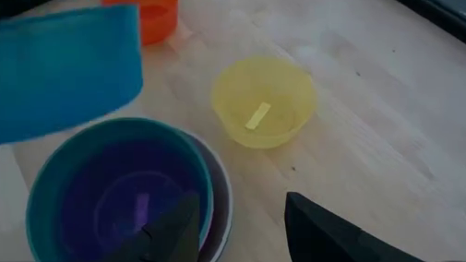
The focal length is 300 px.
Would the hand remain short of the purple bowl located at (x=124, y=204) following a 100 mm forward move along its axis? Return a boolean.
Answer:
True
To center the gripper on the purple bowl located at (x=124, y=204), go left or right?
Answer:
Left
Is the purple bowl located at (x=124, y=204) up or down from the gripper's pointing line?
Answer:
Down
